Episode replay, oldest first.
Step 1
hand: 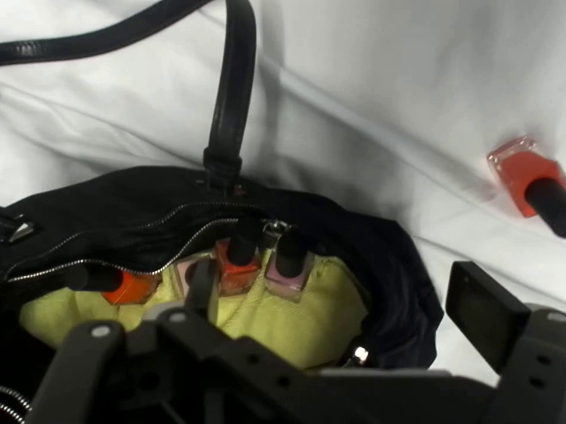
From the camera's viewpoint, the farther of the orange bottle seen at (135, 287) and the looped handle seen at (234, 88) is the orange bottle.
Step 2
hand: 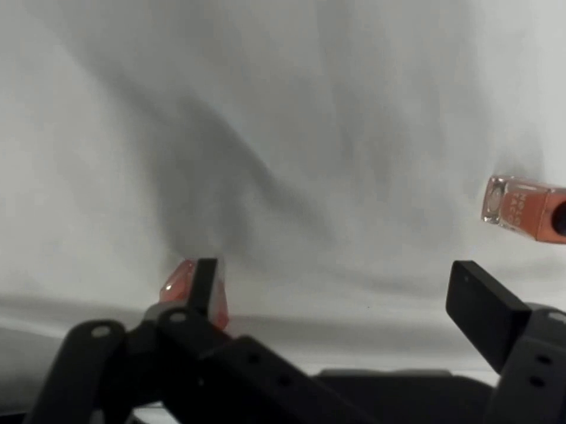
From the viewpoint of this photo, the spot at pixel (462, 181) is 24.8 centimetres away.
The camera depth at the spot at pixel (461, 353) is 27.5 centimetres.
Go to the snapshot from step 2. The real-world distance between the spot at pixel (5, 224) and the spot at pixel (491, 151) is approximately 26.0 centimetres.
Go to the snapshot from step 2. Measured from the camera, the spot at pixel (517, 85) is 24.1 centimetres away.
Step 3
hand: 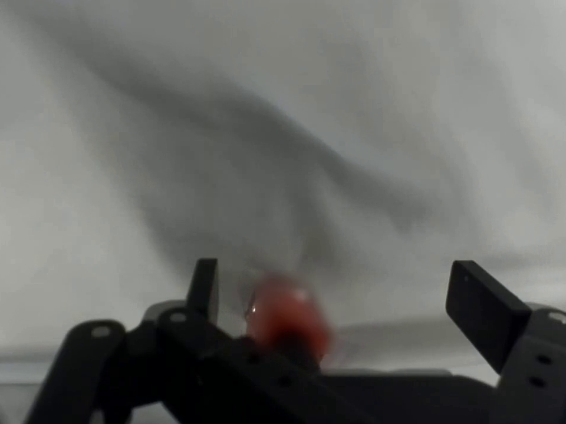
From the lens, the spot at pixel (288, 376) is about 8.6 centimetres away.
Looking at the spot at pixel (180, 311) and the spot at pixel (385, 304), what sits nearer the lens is the spot at pixel (180, 311).
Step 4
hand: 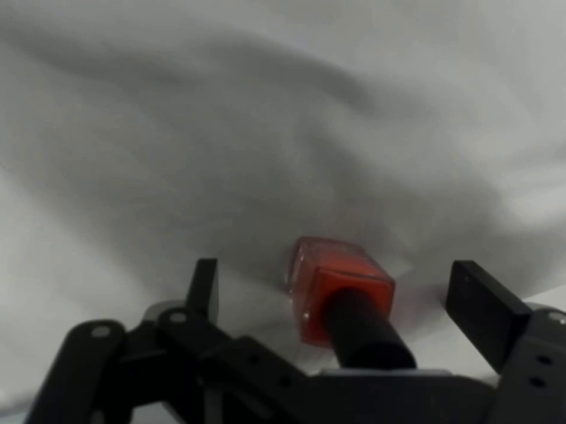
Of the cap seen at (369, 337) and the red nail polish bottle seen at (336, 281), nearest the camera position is the cap.
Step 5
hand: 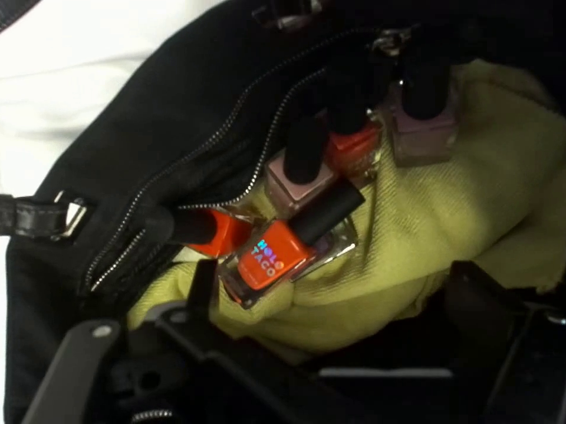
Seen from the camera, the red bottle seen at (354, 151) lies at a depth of 19.7 centimetres.
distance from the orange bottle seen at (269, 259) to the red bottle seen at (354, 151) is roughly 6.2 centimetres
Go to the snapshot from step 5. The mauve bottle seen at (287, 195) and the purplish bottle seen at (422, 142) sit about 6.3 centimetres from each other.
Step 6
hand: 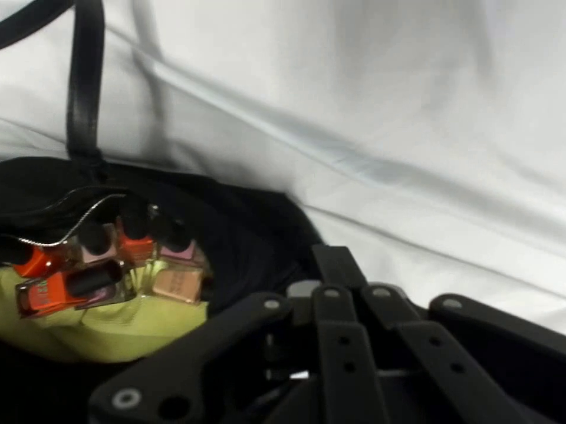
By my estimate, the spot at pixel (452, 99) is 29.1 centimetres from the camera.
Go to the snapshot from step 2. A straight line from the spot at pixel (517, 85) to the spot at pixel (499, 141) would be 3.0 centimetres long.
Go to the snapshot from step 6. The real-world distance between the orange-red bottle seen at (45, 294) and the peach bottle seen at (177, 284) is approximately 9.2 centimetres.
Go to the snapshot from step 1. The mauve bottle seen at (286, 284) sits 26.5 centimetres from the camera.
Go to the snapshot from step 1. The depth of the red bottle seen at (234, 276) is 27.6 centimetres.
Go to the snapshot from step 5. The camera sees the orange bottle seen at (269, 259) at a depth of 19.8 centimetres.
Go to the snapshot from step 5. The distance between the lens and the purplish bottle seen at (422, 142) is 19.4 centimetres.
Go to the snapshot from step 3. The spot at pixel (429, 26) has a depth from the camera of 19.5 centimetres.
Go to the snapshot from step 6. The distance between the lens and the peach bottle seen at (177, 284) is 31.6 centimetres.
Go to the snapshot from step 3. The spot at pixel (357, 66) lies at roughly 19.5 centimetres from the camera.
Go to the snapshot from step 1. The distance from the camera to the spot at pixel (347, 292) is 28.4 centimetres.
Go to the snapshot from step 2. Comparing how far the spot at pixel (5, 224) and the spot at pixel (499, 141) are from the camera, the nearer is the spot at pixel (5, 224).
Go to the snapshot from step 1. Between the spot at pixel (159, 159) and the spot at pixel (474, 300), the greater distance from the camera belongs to the spot at pixel (159, 159).
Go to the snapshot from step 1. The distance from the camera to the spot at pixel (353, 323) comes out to 28.6 centimetres.
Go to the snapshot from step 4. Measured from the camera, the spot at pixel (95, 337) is 10.1 centimetres away.
